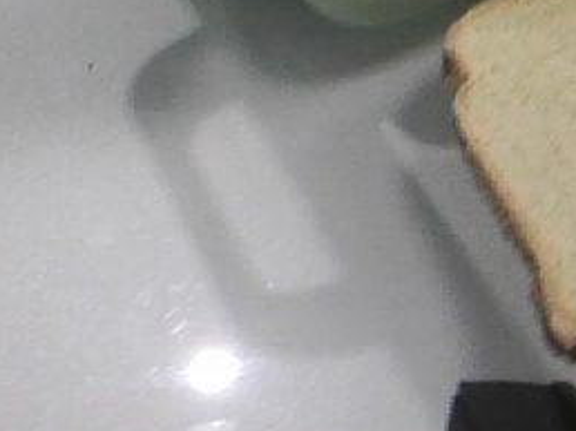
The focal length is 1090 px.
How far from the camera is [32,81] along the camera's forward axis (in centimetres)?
45.1

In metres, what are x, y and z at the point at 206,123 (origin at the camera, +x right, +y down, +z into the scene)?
(-0.031, -0.035, 0.413)

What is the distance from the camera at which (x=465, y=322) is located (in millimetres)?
343

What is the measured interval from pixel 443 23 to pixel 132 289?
151 millimetres

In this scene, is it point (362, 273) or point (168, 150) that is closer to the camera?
point (362, 273)

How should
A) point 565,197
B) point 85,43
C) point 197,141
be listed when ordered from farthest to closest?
1. point 85,43
2. point 197,141
3. point 565,197

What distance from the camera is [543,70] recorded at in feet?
1.146

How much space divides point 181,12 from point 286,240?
0.419 feet

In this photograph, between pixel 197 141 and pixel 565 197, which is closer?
pixel 565 197

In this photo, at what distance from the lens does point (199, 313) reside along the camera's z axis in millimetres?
367

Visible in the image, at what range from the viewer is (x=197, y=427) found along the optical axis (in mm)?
344

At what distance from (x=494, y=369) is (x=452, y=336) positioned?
0.017 m

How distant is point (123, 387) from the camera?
14.11 inches

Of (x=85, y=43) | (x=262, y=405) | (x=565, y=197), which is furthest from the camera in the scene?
(x=85, y=43)

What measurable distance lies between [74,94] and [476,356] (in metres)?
0.200

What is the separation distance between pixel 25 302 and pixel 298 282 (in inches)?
3.95

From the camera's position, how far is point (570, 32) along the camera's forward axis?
14.12 inches

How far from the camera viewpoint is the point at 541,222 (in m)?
0.313

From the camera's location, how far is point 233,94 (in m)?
0.418

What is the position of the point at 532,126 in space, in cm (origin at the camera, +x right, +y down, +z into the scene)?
(7.3, -2.7, 33.6)

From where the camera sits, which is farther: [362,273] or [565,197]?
[362,273]

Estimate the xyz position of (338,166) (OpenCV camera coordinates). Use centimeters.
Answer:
(1.8, -1.7, 38.8)

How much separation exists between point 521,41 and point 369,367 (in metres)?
0.114
